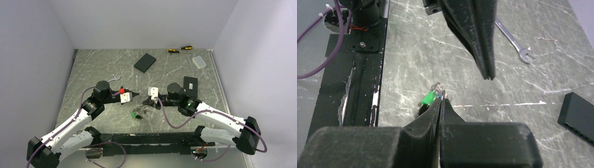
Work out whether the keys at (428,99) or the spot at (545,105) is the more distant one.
spot at (545,105)
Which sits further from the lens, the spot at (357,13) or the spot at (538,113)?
spot at (538,113)
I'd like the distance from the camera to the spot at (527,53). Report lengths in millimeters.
470
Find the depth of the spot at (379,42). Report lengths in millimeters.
387
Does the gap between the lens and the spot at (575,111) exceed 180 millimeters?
yep
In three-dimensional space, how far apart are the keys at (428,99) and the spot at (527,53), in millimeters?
341
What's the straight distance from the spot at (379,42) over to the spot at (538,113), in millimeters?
456
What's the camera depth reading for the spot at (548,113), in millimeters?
407
